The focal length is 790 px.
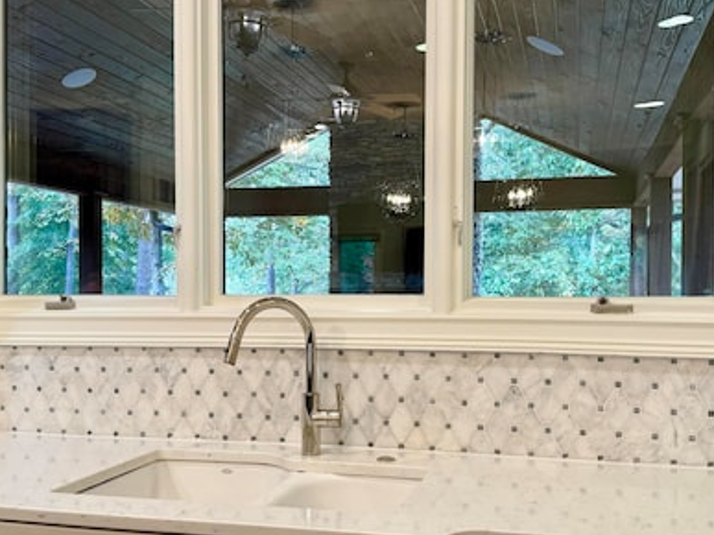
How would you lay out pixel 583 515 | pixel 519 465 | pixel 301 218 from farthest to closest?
pixel 301 218 → pixel 519 465 → pixel 583 515

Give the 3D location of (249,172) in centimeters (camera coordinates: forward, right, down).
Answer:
(213, -29, -25)

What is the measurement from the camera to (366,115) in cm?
205

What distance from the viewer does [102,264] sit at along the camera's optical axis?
2239mm

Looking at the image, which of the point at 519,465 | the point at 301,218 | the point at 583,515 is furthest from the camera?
the point at 301,218

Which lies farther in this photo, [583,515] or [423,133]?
[423,133]

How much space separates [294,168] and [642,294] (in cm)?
93

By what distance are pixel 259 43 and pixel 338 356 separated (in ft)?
2.83

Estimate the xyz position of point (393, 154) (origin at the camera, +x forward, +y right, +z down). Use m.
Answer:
(2.03, 0.09, -0.29)

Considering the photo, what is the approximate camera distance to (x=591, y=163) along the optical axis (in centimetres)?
189

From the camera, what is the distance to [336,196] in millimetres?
2065

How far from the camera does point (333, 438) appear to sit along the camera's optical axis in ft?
6.50

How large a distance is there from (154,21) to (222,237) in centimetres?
63

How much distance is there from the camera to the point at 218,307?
6.92 ft

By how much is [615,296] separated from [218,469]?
3.43 feet

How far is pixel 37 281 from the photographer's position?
2.30 m

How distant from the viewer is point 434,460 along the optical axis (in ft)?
6.00

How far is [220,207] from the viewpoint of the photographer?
2140 millimetres

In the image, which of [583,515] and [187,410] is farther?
[187,410]

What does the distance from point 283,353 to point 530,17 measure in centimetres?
103

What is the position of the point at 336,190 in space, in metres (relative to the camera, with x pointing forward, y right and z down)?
(2.07, -0.05, -0.20)

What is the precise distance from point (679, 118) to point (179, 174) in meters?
1.26
